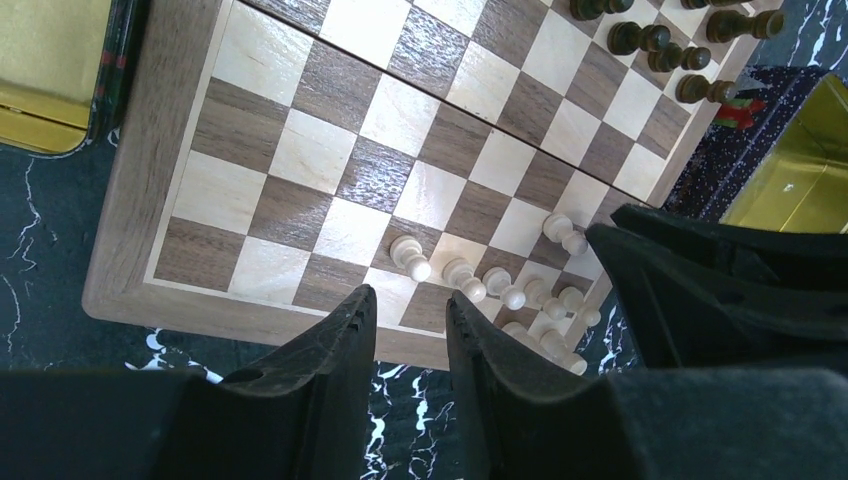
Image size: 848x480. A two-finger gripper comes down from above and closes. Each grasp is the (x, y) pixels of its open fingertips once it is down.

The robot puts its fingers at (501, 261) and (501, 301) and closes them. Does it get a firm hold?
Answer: Yes

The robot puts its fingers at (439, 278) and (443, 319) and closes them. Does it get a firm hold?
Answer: No

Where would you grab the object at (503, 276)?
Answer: [[455, 298], [517, 260]]

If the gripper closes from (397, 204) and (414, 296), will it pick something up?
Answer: Yes

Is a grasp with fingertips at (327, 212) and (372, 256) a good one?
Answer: No

